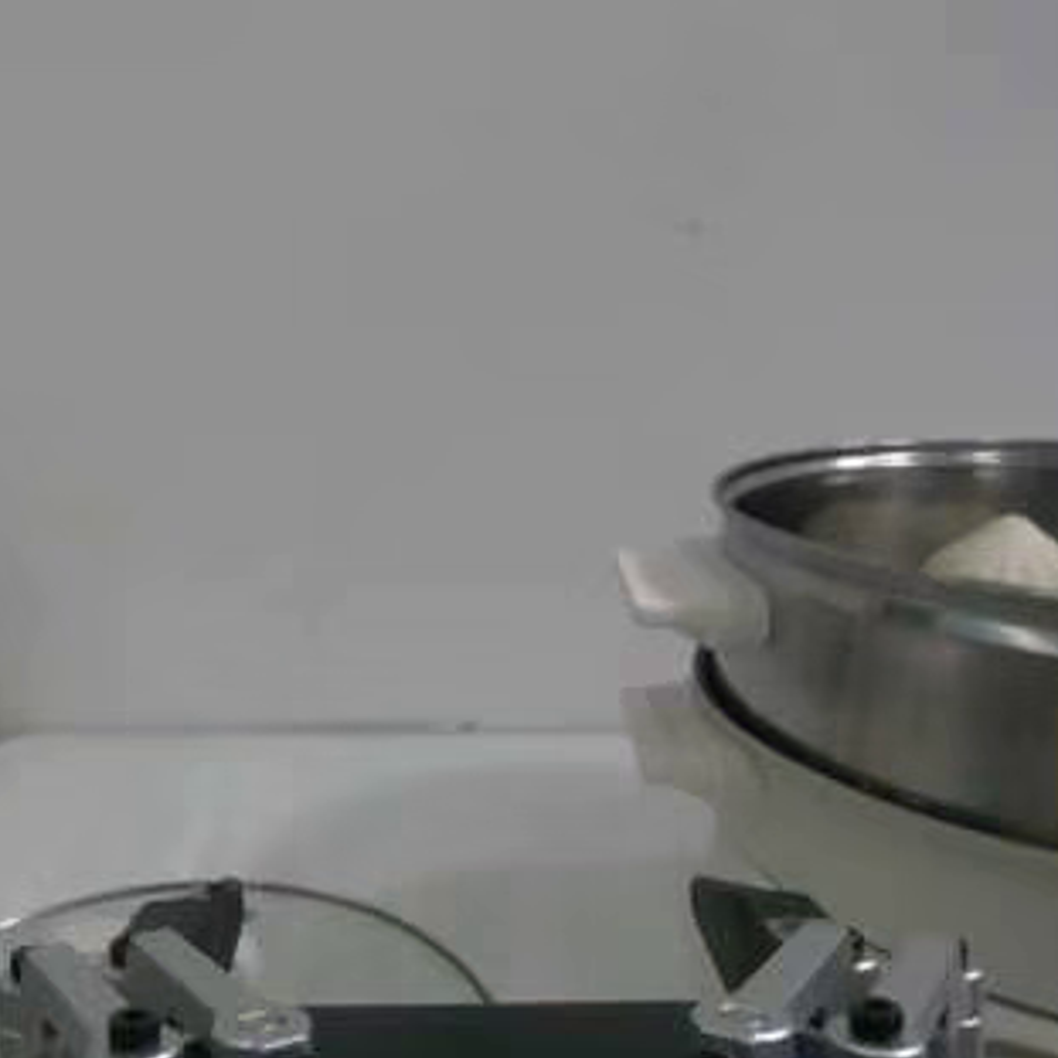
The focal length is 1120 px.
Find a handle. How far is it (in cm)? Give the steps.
Pixel: (692, 593)
Edge pixels: (630, 605), (761, 585)
Size in pixels = √((761 − 630)² + (605 − 585)²) = 133 px
Actual size ≈ 4.4 cm
Distance from the camera = focal length × actual size / size in pixels = 1120 × 4.4 / 133 = 37.1 cm
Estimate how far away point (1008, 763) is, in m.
0.307
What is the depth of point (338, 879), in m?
0.585
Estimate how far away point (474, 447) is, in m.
0.707
